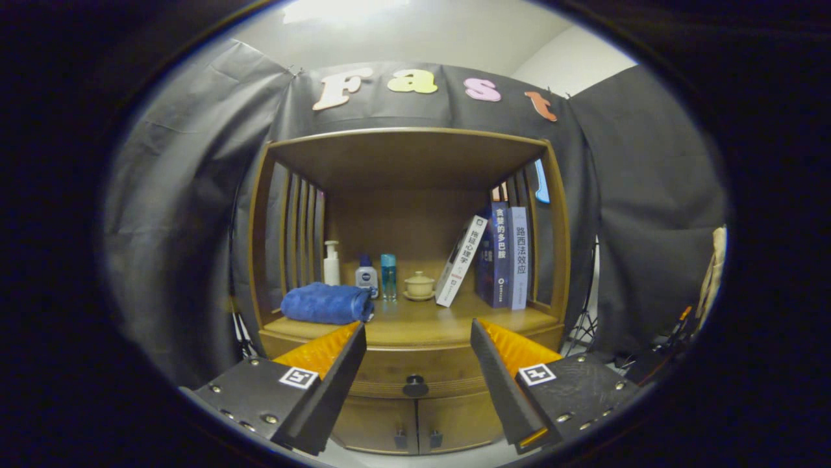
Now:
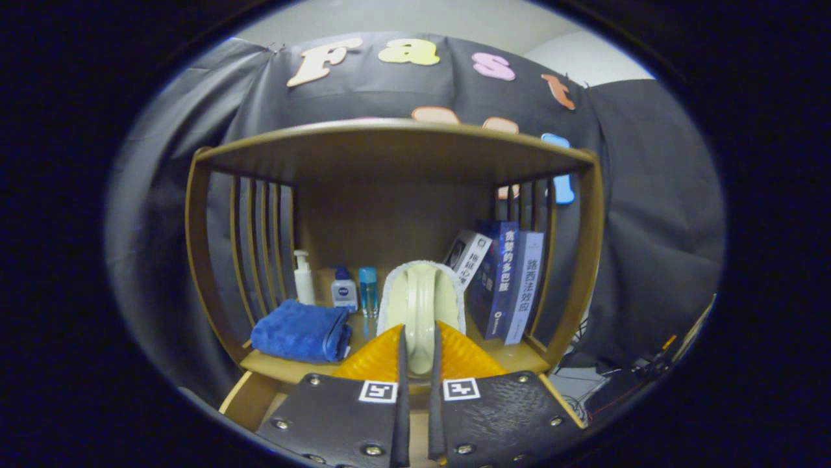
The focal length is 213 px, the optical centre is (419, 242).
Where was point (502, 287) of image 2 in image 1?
[500, 255]
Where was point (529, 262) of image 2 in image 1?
[518, 229]
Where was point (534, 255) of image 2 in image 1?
[521, 224]
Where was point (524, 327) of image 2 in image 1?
[526, 291]
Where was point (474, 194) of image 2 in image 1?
[472, 197]
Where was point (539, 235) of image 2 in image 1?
[522, 208]
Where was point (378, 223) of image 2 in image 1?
[395, 222]
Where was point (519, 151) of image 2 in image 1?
[492, 147]
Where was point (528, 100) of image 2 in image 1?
[514, 117]
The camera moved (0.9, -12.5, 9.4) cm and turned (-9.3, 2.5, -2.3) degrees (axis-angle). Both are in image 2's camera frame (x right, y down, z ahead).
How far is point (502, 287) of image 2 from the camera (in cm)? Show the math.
Match in image 1: (500, 255)
Lens distortion: too large to triangulate
Depth ≈ 35.1 cm
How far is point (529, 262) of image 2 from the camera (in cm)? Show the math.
Match in image 1: (518, 229)
Lens distortion: too large to triangulate
Depth ≈ 31.6 cm
